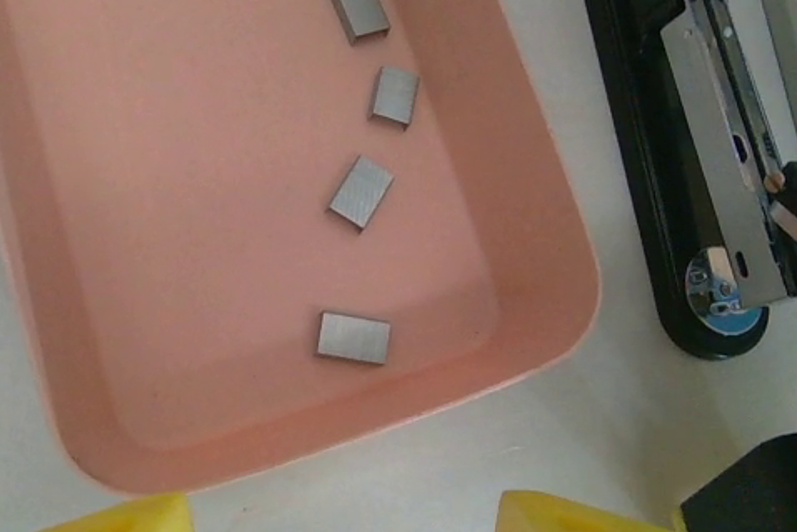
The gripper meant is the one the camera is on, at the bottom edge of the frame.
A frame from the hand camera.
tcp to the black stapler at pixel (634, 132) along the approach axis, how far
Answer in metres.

0.146

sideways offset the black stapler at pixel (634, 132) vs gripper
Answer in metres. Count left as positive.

-0.096

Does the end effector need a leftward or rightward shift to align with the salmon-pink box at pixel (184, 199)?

left

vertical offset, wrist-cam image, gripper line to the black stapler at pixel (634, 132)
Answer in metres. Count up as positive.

0.023

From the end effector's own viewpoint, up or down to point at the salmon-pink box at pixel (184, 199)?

up

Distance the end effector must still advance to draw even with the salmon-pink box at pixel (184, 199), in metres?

0.110

